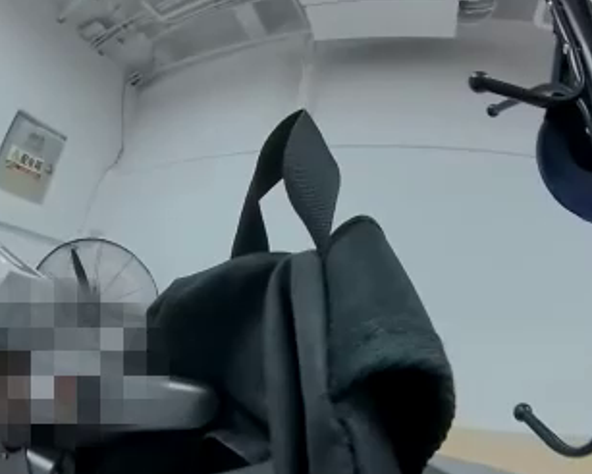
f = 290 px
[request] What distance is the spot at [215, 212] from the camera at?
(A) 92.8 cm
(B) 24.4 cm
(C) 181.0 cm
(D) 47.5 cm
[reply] (C) 181.0 cm
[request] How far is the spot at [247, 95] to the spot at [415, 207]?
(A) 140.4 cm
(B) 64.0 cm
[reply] (A) 140.4 cm
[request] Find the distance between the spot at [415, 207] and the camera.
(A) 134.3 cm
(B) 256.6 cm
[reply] (A) 134.3 cm
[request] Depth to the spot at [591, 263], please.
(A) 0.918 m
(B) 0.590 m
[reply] (A) 0.918 m
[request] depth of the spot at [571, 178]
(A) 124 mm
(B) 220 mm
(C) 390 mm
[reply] (B) 220 mm
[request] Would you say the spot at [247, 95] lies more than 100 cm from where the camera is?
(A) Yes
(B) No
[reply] (A) Yes
